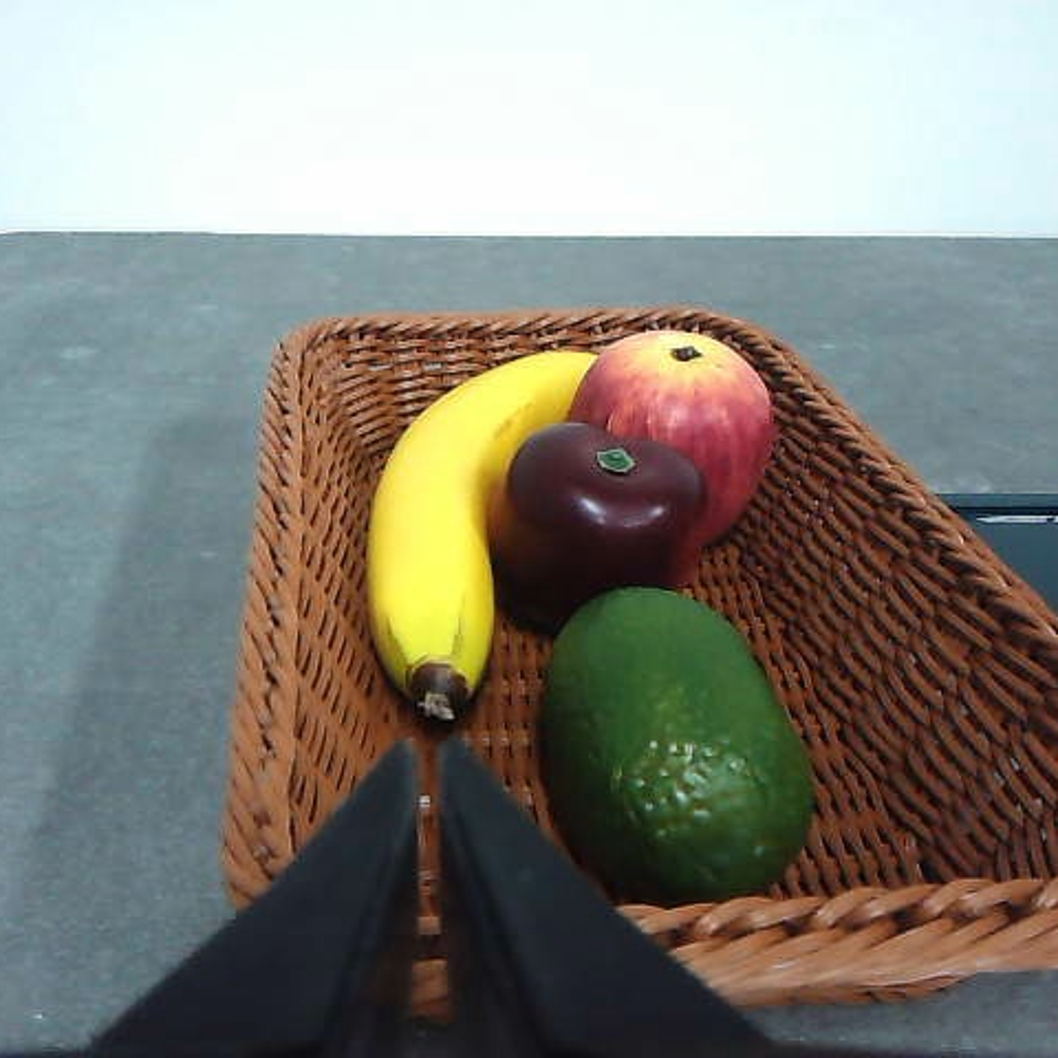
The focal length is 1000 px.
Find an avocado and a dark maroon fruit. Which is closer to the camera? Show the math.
Avocado: pixel (673, 743), depth: about 21.4 cm
Dark maroon fruit: pixel (602, 508), depth: about 27.7 cm
Compare the depths: 21.4 < 27.7
Answer: avocado
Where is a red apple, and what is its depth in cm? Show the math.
Pixel: (686, 406)
Edges: (615, 342), (755, 492)
Apparent span = sqrt((755 - 615)^2 + (492 - 342)^2) = 205 px
True span: about 6.9 cm
Depth = focal length * true span / apparent span = 1000 * 6.9 / 205 = 33.7 cm
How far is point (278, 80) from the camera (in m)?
0.64
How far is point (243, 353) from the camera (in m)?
0.52
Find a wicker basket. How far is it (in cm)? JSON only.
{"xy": [285, 660], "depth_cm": 22.3}
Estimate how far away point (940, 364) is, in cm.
52.8
